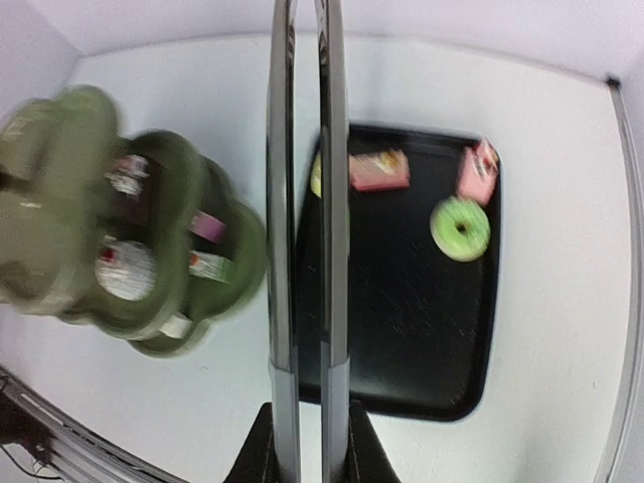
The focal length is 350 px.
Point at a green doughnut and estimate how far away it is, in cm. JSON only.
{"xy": [459, 221], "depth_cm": 36.6}
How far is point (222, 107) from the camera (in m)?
0.497
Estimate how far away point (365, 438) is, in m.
0.073
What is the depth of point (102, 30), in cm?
54.5
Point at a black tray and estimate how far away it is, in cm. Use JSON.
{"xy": [421, 306], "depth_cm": 38.0}
